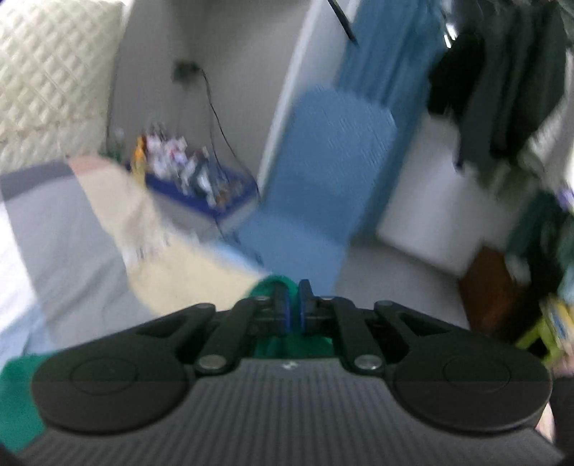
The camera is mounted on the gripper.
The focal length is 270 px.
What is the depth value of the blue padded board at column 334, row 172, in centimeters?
About 99.9 cm.

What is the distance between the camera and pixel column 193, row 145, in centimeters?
About 109.4 cm.

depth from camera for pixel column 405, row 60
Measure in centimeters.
About 139.0 cm.

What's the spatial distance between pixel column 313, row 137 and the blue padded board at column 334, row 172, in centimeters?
About 15.8 cm.

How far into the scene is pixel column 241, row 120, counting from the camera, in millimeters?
About 1036 mm.

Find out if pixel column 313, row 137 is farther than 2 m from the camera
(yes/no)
No.

